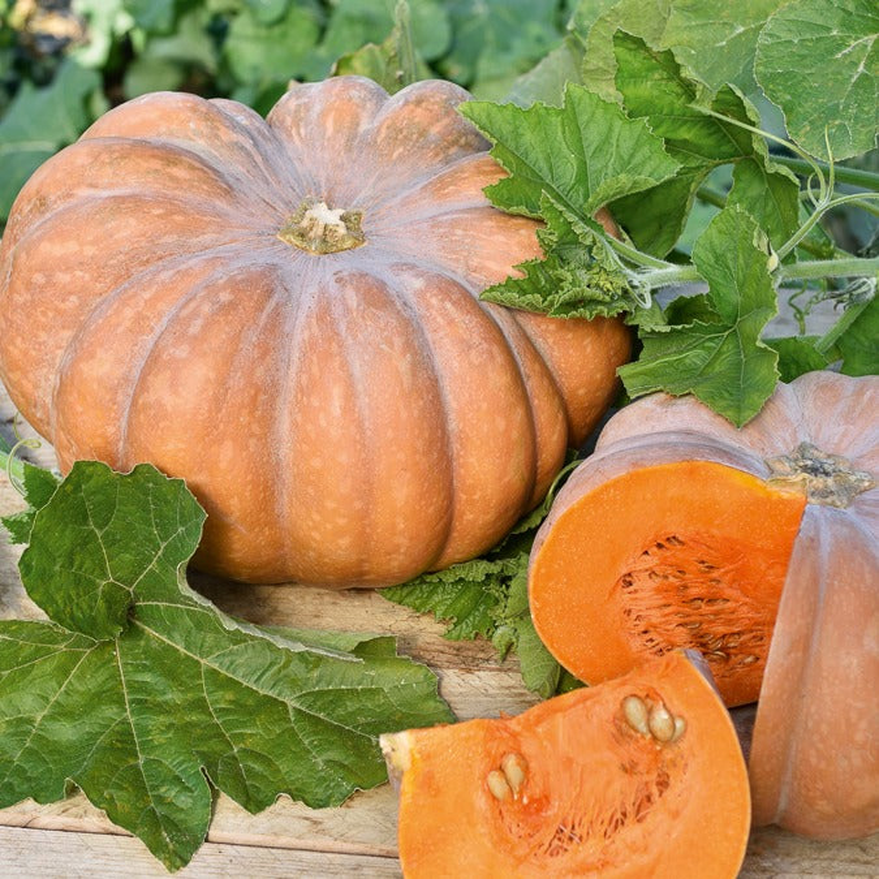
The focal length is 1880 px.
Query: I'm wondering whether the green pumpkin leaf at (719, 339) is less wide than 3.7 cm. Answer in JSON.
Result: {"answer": false}
